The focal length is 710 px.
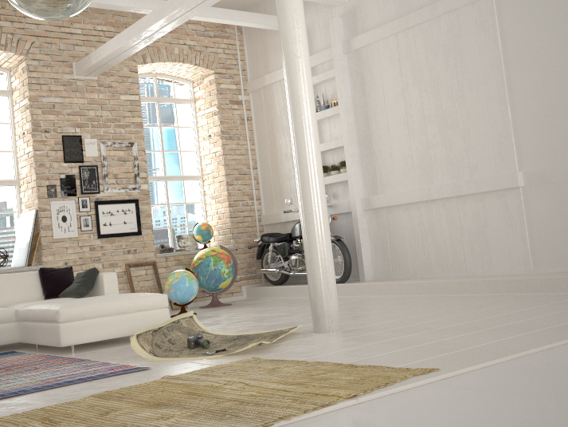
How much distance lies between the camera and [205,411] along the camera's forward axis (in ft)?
11.1

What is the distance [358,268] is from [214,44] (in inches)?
174

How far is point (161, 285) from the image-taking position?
406 inches

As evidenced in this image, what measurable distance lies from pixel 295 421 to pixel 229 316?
539cm

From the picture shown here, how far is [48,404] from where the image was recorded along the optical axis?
393 centimetres

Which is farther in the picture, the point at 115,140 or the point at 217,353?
the point at 115,140

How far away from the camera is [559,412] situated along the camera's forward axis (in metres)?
2.99

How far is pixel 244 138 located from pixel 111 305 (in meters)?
5.78

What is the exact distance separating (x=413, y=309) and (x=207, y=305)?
153 inches

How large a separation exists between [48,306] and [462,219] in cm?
510

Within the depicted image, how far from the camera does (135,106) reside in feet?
34.4

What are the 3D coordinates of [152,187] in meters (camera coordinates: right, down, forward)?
(-2.12, -0.41, 11.32)

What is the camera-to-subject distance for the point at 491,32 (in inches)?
335

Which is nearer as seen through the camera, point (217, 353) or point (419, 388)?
point (419, 388)

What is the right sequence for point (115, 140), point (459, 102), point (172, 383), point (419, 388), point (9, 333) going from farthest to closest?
point (115, 140), point (459, 102), point (9, 333), point (172, 383), point (419, 388)

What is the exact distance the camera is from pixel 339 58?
10167 millimetres

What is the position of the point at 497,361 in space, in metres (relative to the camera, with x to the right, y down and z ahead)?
(1.18, 0.82, 4.15)

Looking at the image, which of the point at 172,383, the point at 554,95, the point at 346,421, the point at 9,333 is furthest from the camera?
the point at 554,95

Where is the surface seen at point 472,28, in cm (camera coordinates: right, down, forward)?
(223, -220, 870)

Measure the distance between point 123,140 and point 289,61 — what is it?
15.7ft

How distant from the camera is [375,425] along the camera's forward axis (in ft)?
9.88

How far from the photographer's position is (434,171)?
30.3ft

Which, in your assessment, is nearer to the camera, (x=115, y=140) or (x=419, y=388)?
(x=419, y=388)
